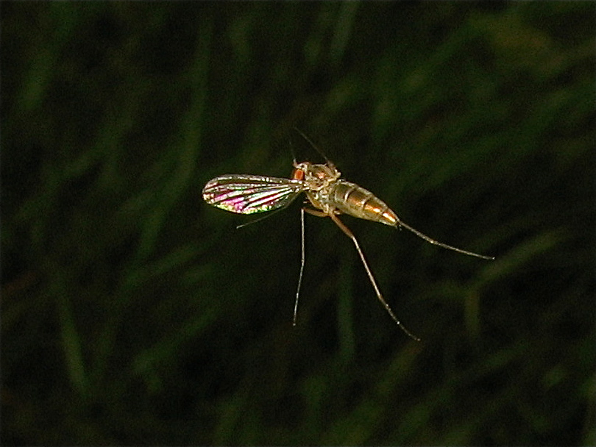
Along its longest axis, how long is the fly? Approximately 1.3 centimeters
Looking at this photo, what's the depth of the fly? Approximately 5.5 centimeters
